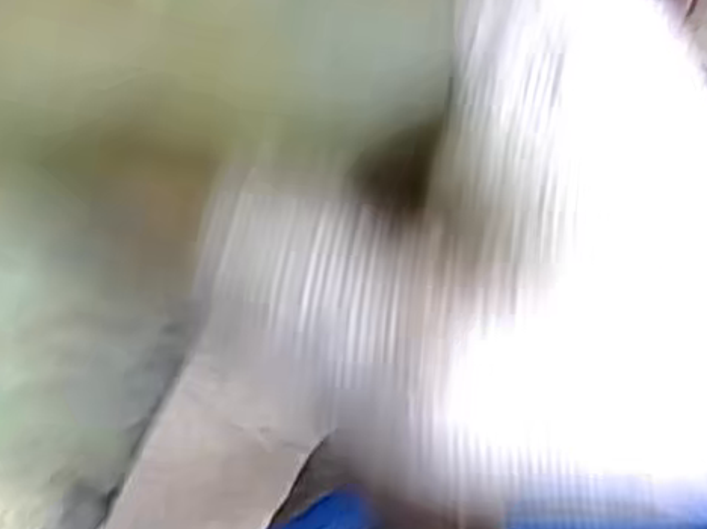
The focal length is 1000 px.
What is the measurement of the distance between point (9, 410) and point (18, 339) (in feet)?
0.041

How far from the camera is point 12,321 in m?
0.184

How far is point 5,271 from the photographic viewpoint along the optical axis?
183 mm

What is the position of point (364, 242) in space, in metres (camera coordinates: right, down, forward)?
(0.002, -0.003, 0.133)

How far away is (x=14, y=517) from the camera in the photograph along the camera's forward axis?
0.591 feet

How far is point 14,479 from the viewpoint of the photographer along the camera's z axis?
181 mm

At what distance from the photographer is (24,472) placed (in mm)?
183

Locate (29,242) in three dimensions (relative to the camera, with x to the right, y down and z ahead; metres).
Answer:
(-0.058, -0.004, 0.187)

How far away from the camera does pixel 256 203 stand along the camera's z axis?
13.5 centimetres

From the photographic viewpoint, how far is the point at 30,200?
0.187m

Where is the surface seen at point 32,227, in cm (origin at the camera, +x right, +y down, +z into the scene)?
(-5.8, -0.7, 18.7)

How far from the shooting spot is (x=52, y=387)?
0.189 meters

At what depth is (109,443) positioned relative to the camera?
0.198 m
